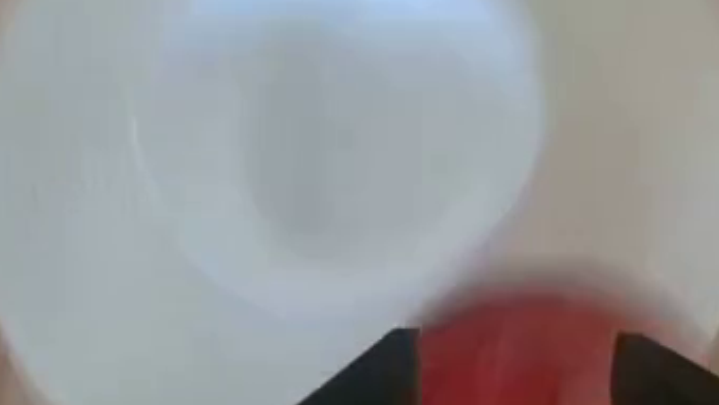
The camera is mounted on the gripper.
| distance camera to the spot at pixel (418, 18) | 14.9 inches |
| depth to the spot at pixel (88, 270) | 14.5 inches |
| depth reading for the spot at pixel (476, 164) | 14.0 inches |
| depth reading for the spot at pixel (592, 92) | 14.1 inches |
| the spot at pixel (68, 251) camera range | 14.7 inches |
| distance from camera to the spot at pixel (41, 15) | 15.9 inches |
